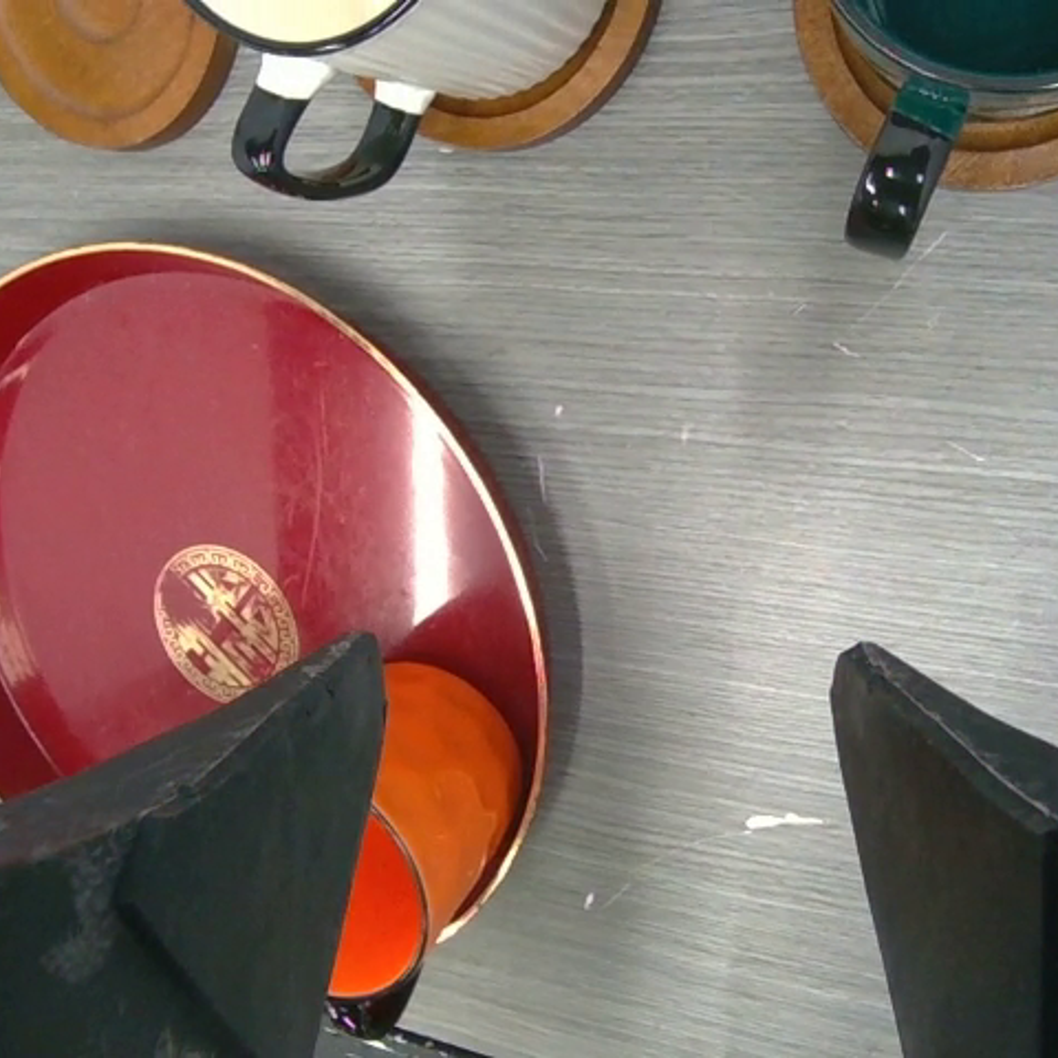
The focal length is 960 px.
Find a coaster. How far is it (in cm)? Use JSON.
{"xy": [1017, 153], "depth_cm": 25.1}
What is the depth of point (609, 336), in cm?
31.0
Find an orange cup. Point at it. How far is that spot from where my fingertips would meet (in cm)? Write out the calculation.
Where the fingertips would meet: pixel (606, 657), depth ≈ 14.9 cm
Orange cup: pixel (446, 803), depth ≈ 30.6 cm
Ahead = object depth - fingertip depth = 30.6 - 14.9 = 15.7 cm
Right of the fingertips ≈ -5.5 cm
Down from the fingertips ≈ 6.6 cm
Distance = sqrt(ahead^2 + right^2 + down^2) = sqrt(15.7^2 + (-5.5)^2 + 6.6^2) = 17.9 cm
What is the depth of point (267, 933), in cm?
10.1
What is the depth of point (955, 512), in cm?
29.3
